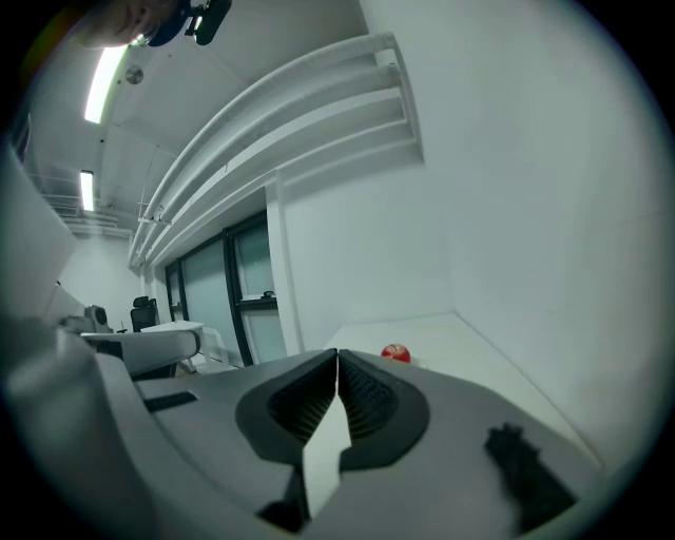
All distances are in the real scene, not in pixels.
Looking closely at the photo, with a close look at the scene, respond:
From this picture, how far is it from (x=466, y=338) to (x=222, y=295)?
2290 millimetres

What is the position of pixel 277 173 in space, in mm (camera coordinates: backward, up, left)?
(-1030, 707, 455)

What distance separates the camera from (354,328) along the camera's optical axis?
0.789 m

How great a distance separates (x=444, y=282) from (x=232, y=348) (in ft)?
7.557

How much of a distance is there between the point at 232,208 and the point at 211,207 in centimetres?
42.0

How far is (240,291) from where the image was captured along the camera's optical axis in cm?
159.0

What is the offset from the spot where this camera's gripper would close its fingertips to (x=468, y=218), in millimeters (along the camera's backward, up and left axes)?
(-341, 226, -454)

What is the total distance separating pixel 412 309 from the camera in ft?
2.487

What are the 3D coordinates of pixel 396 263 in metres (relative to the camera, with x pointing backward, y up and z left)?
(-0.788, 0.030, -0.290)

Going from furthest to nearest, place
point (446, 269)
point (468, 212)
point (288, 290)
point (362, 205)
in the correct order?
point (288, 290), point (362, 205), point (446, 269), point (468, 212)

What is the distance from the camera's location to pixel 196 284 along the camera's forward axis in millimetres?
1974

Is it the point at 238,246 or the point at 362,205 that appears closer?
the point at 362,205

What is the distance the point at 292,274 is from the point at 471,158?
103.1cm

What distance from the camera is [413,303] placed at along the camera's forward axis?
75.7 centimetres

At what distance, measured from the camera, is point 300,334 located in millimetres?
981

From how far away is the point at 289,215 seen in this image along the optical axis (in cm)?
101.3

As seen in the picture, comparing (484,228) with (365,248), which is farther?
(365,248)

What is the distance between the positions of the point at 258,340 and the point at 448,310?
1739 millimetres

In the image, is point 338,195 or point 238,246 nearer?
point 338,195

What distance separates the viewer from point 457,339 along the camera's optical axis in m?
0.450

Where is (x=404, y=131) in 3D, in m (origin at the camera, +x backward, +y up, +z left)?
(-0.749, 0.839, -0.395)

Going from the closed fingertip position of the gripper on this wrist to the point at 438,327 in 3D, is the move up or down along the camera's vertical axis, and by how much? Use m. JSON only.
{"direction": "down", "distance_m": 0.189}

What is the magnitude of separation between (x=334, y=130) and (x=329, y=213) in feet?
2.009

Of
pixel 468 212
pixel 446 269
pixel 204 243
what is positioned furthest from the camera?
pixel 204 243

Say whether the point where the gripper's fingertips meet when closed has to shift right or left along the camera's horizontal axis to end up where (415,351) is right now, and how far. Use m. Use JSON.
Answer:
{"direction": "right", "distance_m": 0.252}

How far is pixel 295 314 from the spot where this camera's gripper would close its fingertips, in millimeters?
951

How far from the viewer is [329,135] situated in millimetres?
913
